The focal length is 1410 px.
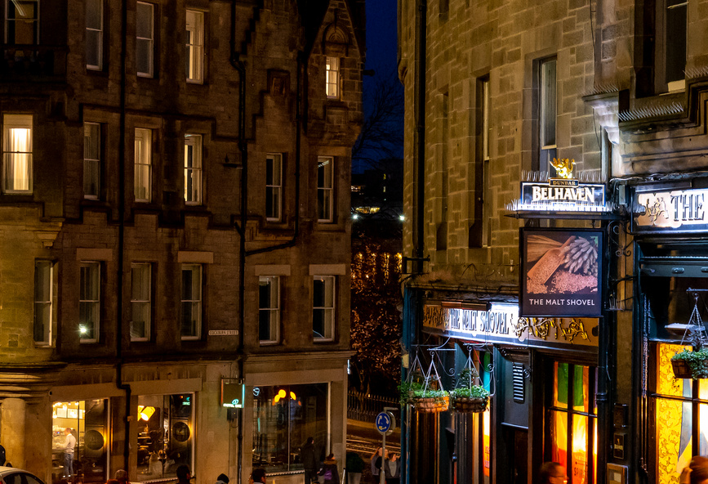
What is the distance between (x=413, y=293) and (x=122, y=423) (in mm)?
17549

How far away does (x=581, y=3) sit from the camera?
19.6 meters

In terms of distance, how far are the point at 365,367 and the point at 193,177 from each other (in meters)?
22.9

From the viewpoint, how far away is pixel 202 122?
4435 cm

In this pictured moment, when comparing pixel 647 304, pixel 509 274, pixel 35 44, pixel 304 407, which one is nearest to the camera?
pixel 647 304

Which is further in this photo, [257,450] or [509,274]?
[257,450]

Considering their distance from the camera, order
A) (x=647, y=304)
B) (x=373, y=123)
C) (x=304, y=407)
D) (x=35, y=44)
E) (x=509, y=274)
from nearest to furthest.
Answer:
(x=647, y=304), (x=509, y=274), (x=35, y=44), (x=304, y=407), (x=373, y=123)

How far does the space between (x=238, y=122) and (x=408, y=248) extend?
18217 millimetres

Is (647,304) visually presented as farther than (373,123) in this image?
No

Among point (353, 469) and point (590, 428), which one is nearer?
point (590, 428)

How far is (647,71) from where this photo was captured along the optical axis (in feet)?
59.3

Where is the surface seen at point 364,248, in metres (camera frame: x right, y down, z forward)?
(0.49, 0.28, 64.72)

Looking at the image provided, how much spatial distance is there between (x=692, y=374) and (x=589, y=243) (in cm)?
269

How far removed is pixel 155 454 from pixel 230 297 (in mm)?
5631

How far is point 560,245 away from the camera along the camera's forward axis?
18.0 meters

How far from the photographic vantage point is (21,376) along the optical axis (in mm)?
39534

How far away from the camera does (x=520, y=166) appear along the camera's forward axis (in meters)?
21.7

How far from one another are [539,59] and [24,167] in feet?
74.1

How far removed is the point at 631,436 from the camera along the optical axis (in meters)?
17.9

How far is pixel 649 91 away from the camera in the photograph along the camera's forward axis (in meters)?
18.1

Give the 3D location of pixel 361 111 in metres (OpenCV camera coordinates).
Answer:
(0.26, -4.56, 49.45)

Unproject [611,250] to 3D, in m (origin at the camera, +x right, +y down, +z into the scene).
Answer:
(3.33, 0.11, 18.12)

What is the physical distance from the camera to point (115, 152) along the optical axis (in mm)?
41863
